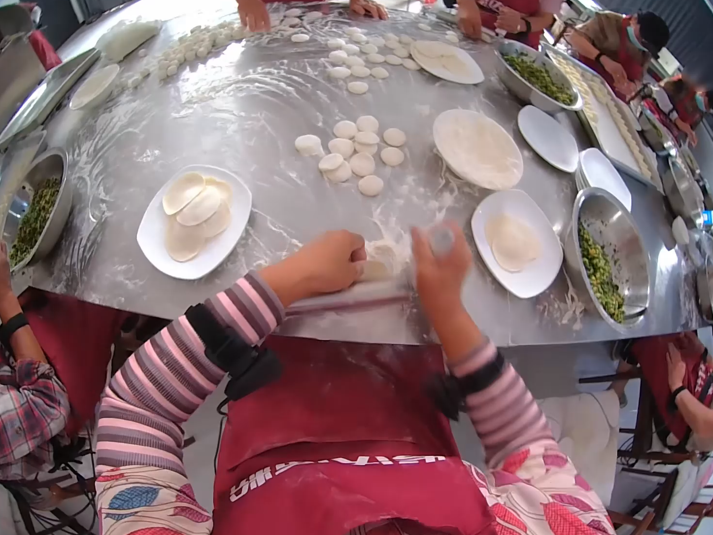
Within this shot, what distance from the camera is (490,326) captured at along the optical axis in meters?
0.42

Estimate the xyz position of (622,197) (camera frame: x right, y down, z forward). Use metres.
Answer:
(0.653, -0.175, 0.497)

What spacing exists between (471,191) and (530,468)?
43.7 cm

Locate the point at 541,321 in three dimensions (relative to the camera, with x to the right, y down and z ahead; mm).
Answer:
(316, 92, 434)

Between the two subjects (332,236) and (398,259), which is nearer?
(332,236)

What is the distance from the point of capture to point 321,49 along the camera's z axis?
1.876 feet

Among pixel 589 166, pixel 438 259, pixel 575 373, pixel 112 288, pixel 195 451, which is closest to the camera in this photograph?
pixel 438 259

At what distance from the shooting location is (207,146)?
18.08 inches

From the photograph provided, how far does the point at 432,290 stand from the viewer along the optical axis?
1.055 feet

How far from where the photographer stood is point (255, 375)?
0.923ft

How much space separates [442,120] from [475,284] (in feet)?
0.94

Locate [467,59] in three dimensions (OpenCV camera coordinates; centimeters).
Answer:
(28.4, -53.5, 59.3)

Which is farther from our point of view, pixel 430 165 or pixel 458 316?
pixel 430 165

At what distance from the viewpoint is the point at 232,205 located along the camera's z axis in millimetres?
411

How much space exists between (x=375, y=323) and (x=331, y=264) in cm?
12.9

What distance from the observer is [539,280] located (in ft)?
1.46

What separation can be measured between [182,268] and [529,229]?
56.2 cm

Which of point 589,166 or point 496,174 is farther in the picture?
point 589,166

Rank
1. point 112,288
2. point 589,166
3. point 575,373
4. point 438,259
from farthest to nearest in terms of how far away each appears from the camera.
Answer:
1. point 575,373
2. point 589,166
3. point 112,288
4. point 438,259

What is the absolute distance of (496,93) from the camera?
1.969ft

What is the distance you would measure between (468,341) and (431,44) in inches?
27.74

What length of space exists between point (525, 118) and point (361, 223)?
51.2 cm

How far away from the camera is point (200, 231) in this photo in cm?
39.3
